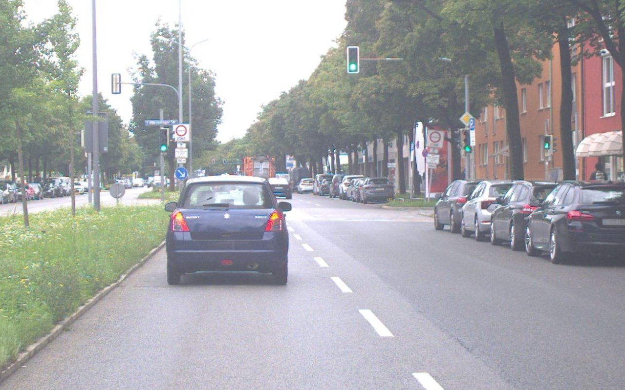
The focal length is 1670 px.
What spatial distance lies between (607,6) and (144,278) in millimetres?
19590

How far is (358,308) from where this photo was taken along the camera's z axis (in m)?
19.3

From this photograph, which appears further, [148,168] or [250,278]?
[148,168]

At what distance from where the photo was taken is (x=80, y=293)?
15888 mm

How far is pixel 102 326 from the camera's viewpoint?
16.6 m

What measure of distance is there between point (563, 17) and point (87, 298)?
2342 cm

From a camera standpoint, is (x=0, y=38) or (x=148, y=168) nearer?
(x=0, y=38)

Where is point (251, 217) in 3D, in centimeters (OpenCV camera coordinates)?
(-80, 30, 2202)

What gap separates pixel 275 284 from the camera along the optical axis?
929 inches

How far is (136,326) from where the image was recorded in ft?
55.3

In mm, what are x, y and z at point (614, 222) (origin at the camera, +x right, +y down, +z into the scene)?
(5034, 457, 28161)

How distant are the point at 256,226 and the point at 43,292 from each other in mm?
5894

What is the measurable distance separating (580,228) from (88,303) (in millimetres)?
14557

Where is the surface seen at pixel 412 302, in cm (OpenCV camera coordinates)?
(122, 130, 2037)

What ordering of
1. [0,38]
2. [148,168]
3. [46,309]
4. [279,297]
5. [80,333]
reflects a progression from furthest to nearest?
[148,168] → [0,38] → [279,297] → [80,333] → [46,309]

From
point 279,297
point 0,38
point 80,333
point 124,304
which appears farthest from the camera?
point 0,38

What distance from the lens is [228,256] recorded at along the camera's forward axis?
21.9 metres

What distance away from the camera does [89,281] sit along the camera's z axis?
1601cm

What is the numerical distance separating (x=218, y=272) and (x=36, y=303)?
27.0 feet

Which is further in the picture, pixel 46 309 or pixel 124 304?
pixel 124 304

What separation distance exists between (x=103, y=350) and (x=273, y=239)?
7.47 metres

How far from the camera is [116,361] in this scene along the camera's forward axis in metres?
13.8

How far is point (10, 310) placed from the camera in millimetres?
13457
